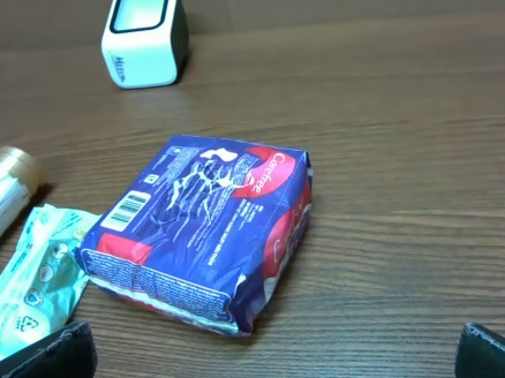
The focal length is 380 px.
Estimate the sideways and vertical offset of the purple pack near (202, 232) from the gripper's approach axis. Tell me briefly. Go 4.3 cm left and 3.5 cm down.
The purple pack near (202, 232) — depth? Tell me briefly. I'd estimate 22.2 cm.
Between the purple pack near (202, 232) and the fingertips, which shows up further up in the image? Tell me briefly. The purple pack near (202, 232) is further up in the image.
